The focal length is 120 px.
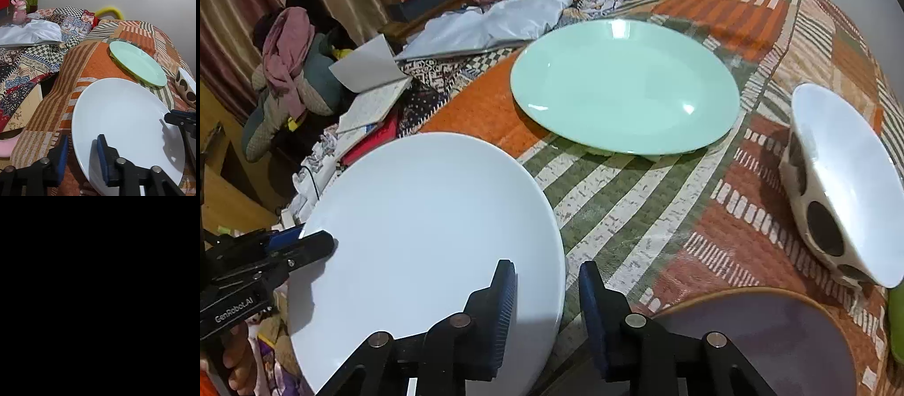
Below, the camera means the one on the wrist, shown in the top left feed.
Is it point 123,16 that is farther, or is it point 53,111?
point 123,16

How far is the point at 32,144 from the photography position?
0.159 meters

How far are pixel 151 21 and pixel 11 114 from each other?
1.794 m

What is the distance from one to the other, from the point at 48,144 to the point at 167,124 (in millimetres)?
205

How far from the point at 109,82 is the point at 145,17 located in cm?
164.5

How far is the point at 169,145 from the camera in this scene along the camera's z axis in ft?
0.551

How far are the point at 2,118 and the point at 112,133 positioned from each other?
270 millimetres

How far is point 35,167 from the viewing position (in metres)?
0.060

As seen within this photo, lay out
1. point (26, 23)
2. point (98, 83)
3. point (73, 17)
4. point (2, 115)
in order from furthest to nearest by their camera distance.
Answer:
1. point (73, 17)
2. point (26, 23)
3. point (2, 115)
4. point (98, 83)

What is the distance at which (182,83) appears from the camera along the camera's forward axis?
0.906 feet

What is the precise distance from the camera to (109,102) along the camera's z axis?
166 mm

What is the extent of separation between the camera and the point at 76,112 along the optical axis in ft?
0.399

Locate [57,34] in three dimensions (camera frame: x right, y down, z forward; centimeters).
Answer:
(-19.2, -32.7, 51.6)

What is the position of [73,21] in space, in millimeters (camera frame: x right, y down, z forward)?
(-171, -591, 775)

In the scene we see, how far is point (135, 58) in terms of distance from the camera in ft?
1.071

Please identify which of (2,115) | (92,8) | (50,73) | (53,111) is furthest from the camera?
(92,8)

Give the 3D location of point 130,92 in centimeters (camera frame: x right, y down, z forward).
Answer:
(5.5, -1.0, 19.6)

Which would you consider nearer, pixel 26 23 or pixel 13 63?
pixel 13 63

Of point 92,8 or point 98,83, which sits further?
point 92,8

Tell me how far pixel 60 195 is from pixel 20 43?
54.4 cm

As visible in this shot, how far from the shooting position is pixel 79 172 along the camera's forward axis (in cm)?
10.2

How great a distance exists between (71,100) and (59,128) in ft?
0.156

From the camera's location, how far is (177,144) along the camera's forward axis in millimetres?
165
